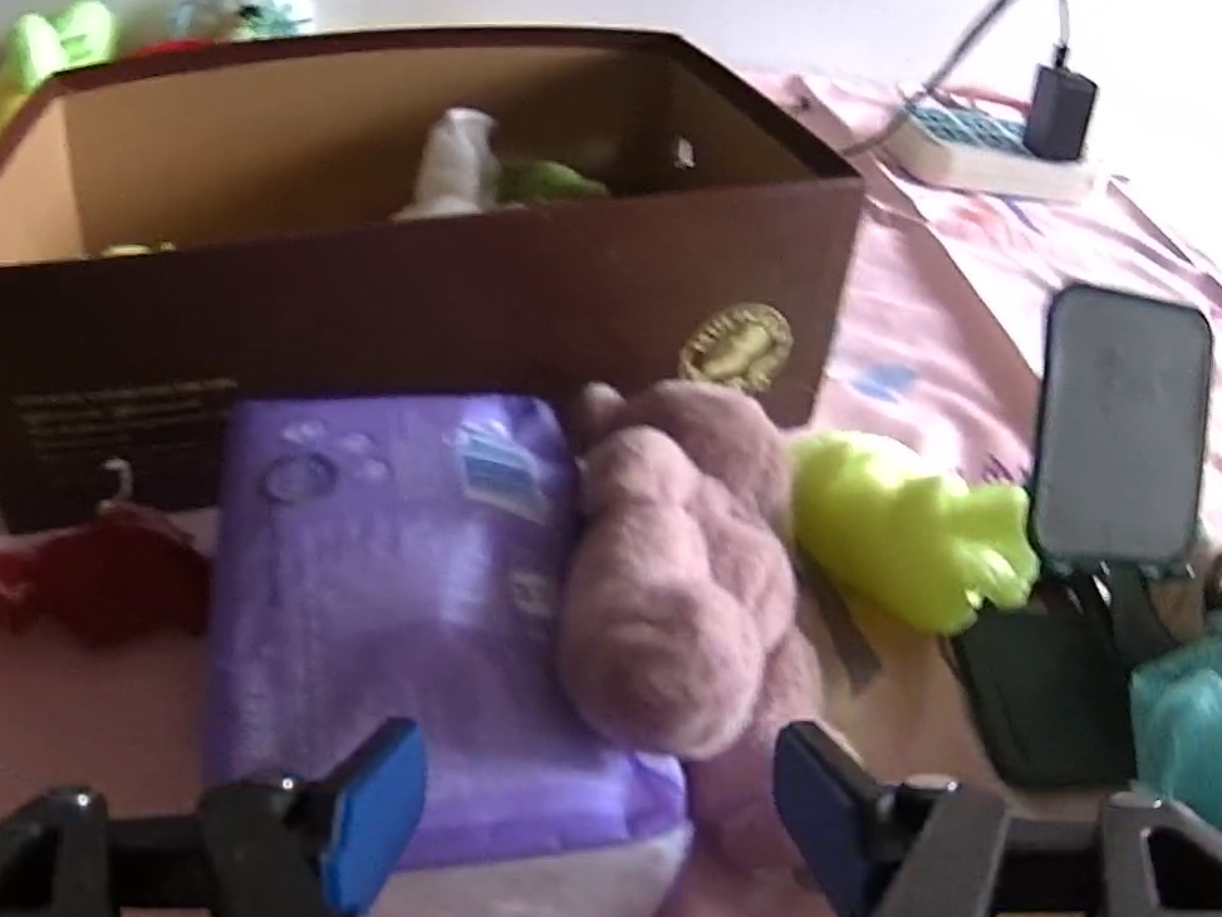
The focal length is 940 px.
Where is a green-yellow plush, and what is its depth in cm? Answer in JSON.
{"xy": [928, 545], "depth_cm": 26.5}
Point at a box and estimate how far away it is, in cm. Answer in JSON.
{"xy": [271, 160], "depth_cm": 42.0}
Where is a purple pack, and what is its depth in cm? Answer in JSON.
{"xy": [397, 540], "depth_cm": 21.9}
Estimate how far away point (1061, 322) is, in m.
0.25
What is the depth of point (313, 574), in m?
0.21
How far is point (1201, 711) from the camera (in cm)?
19.8
